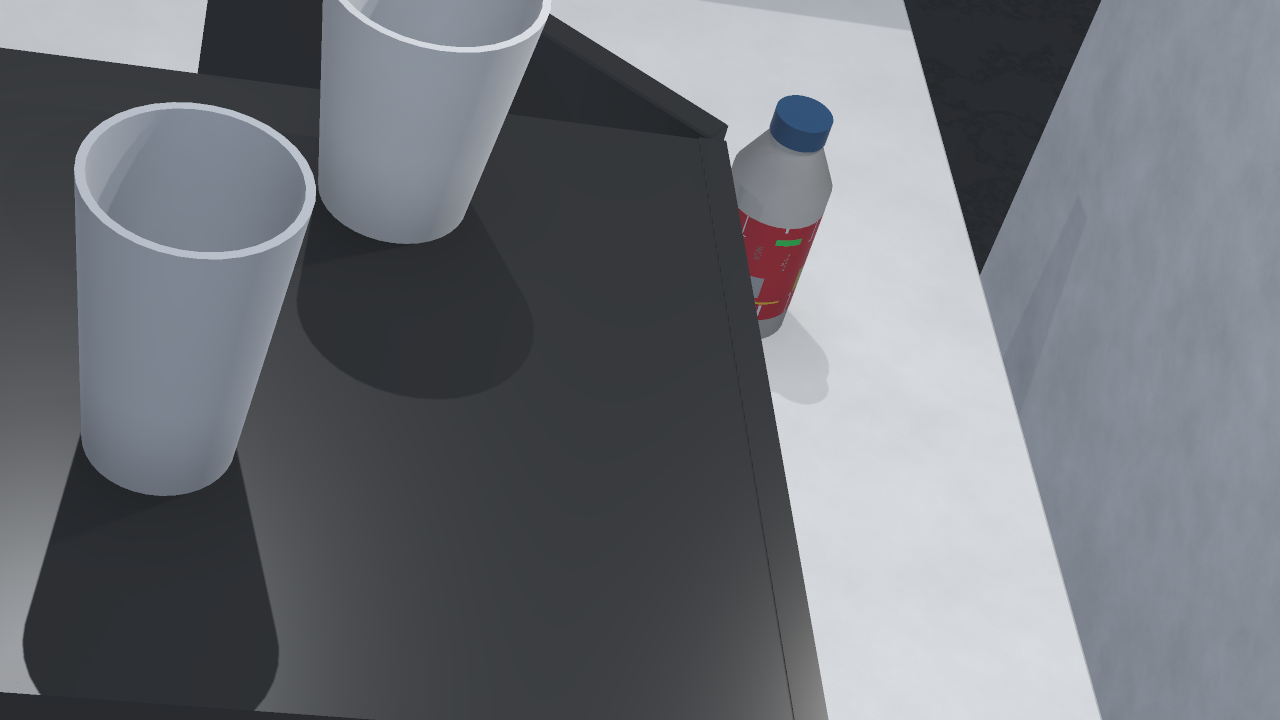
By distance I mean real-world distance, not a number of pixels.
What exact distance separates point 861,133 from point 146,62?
0.423m

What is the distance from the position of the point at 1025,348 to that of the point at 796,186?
0.536 metres

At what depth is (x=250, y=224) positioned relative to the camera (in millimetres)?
756

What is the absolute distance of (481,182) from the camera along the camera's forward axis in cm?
91.9

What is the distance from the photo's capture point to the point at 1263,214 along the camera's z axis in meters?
1.403

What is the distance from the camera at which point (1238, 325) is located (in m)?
1.419

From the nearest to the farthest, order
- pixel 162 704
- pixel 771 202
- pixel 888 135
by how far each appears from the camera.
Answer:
pixel 162 704
pixel 771 202
pixel 888 135

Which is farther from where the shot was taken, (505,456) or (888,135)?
(888,135)

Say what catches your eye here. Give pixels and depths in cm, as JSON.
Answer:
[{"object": "cup", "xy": [174, 305], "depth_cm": 70.4}]

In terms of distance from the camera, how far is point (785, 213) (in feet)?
4.089

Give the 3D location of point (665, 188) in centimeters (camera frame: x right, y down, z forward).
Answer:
(1.0, -6.6, 94.3)

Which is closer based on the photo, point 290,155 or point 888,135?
point 290,155

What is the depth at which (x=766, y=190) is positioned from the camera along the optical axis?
4.077 ft

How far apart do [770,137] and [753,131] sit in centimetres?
20.2

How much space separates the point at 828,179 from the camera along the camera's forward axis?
49.51 inches

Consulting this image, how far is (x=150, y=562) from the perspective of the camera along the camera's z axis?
2.464 ft

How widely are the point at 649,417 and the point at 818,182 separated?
16.66 inches

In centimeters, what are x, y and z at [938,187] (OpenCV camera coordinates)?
(17.7, -10.2, 144.6)
